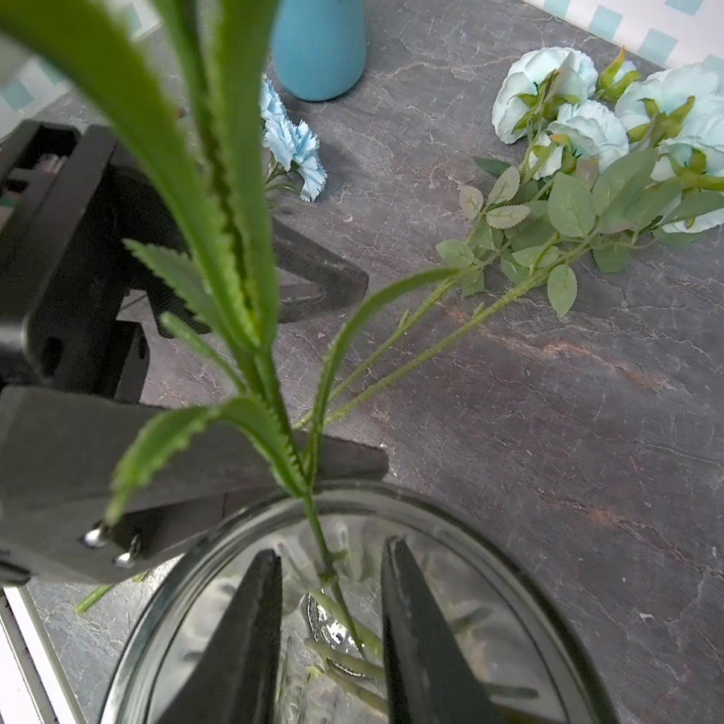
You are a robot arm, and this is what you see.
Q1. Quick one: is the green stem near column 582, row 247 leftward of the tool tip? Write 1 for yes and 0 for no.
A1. 0

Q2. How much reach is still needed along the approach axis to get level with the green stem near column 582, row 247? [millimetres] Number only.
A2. 233

